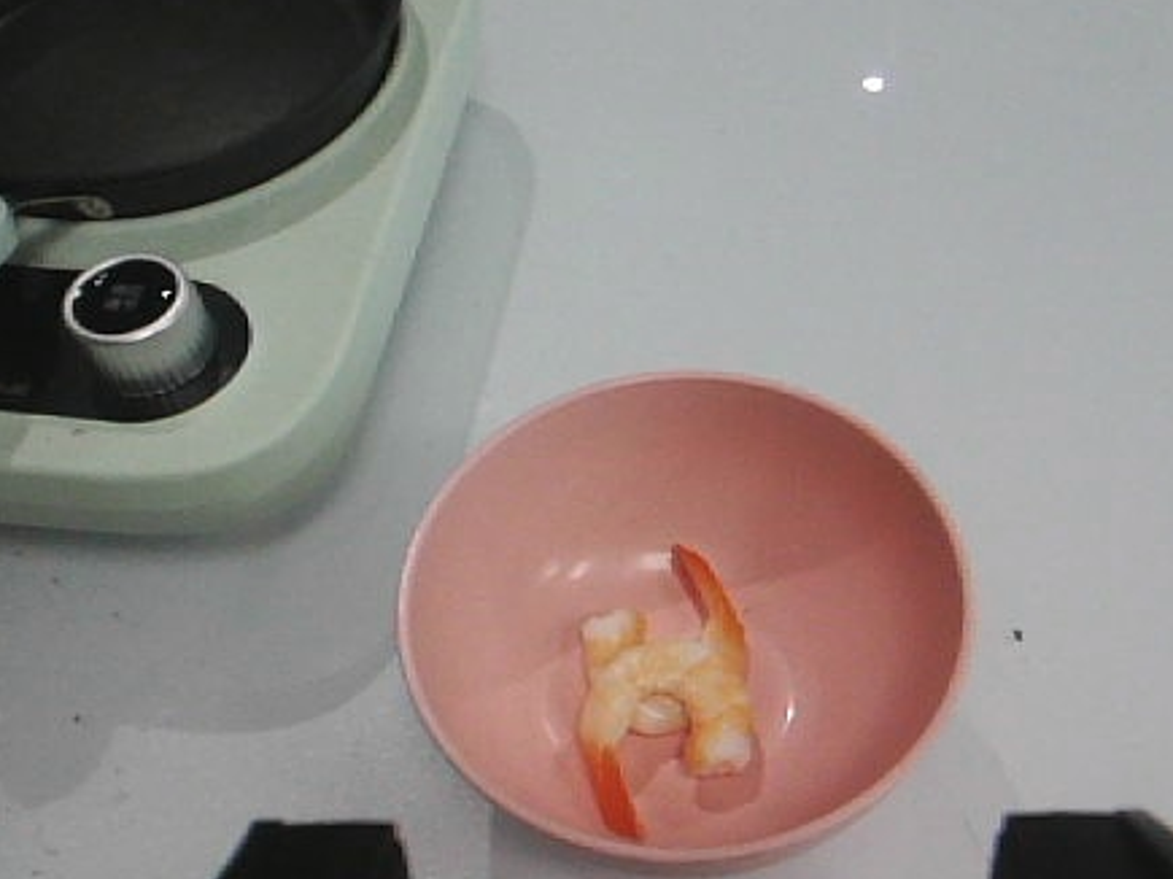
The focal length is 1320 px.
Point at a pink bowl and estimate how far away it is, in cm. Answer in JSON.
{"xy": [551, 532], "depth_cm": 35.6}
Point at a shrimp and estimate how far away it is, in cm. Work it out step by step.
Pixel: (653, 683)
Endpoints: (586, 698), (744, 684)
Apparent size = √((744 - 586)² + (698 - 684)²) = 159 px
Actual size ≈ 4.1 cm
Distance = focal length × actual size / apparent size = 1320 × 4.1 / 159 = 34.0 cm
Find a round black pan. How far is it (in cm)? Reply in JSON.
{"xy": [149, 76], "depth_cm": 42.5}
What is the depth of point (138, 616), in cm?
38.0
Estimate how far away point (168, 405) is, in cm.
34.4
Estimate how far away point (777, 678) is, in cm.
35.4
